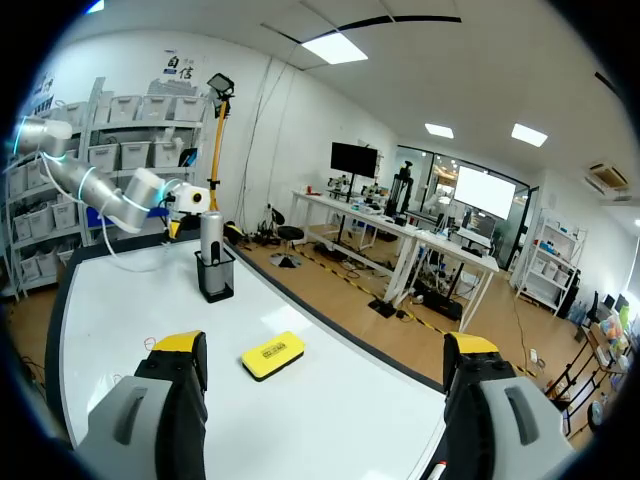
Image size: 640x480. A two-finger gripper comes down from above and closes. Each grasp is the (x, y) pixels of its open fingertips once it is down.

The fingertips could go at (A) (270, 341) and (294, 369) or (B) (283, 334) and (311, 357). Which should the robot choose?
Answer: A

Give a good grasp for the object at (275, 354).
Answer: [[265, 340], [291, 376]]

